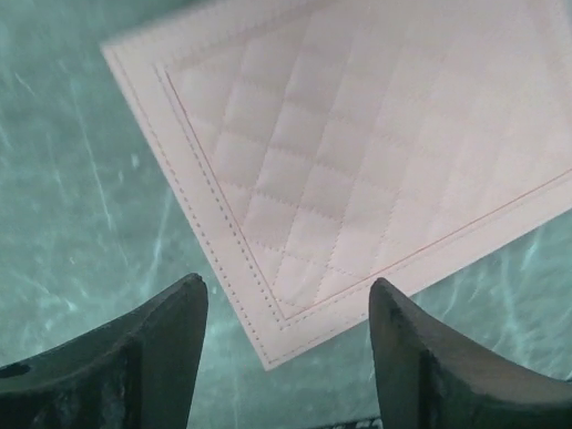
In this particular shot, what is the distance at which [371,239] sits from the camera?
1.041ft

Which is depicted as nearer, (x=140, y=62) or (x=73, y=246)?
(x=140, y=62)

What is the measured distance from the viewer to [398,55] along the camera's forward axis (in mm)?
309

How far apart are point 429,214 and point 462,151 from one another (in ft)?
0.159

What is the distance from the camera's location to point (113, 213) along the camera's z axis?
0.322 m

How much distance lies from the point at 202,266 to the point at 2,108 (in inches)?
6.25

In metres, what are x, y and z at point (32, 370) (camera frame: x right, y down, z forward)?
(-0.039, 0.024, 0.075)

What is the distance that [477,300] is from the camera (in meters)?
0.374

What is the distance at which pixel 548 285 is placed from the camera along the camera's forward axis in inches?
15.12

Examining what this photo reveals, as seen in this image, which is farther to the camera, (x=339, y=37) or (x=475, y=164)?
(x=475, y=164)

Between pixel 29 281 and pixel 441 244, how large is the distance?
0.905ft

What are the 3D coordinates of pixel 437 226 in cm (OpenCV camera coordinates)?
(10.4, 0.8, 32.3)

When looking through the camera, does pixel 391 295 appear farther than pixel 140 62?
No

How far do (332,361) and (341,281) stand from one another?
3.10 inches

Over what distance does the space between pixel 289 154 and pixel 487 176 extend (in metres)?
0.139

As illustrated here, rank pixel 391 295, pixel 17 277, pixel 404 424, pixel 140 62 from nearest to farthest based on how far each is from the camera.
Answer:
1. pixel 404 424
2. pixel 391 295
3. pixel 140 62
4. pixel 17 277

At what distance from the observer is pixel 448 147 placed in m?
0.319

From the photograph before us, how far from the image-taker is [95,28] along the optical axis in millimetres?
308

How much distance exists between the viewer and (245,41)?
29.6cm

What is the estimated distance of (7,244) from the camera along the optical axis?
0.313 m

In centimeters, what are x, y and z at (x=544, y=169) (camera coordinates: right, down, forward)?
(18.5, -3.3, 33.3)

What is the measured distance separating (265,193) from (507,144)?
0.172 meters

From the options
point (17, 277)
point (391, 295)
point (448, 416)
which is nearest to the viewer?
point (448, 416)
